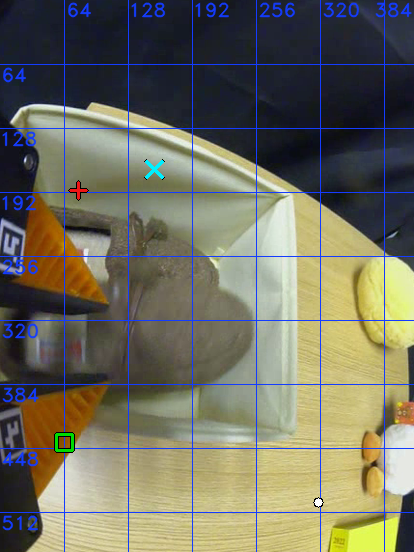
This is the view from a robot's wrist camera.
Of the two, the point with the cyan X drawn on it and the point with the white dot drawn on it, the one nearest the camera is the point with the cyan X drawn on it.
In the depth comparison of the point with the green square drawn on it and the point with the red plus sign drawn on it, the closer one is the point with the green square drawn on it.
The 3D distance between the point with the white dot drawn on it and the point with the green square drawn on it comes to 16.5 inches.
